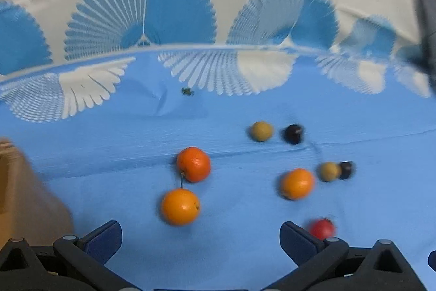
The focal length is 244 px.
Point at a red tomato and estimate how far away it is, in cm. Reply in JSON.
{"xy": [322, 229], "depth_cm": 23.6}
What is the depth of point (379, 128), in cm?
35.8
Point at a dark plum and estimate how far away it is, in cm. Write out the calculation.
Position in the image: (294, 134)
Endpoints: (293, 124), (293, 144)
Apparent size = 144 - 124 = 20 px
True size ≈ 2.7 cm
Distance = focal length * true size / apparent size = 244 * 2.7 / 20 = 32.9 cm
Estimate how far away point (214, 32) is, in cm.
40.4
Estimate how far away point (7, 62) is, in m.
0.302
